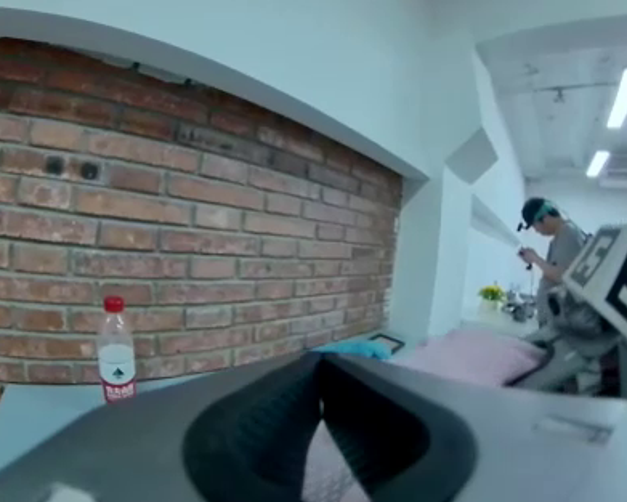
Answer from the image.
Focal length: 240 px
(1) Which of pixel (303, 283) and pixel (258, 273) is at the greater distance from the camera? Tell me briefly.
Solution: Pixel (303, 283) is further away.
(2) Which is more close to camera, pixel (141, 339) or pixel (488, 69)? Tell me briefly.
Solution: It's pixel (141, 339).
(3) Quick one: depth of pixel (93, 279)? (in cm) Tell me briefly.
Solution: Around 38.4 cm.
(4) What is the depth value of pixel (271, 331)? (in cm) Tell me briefly.
Solution: It's roughly 67.1 cm from the lens.
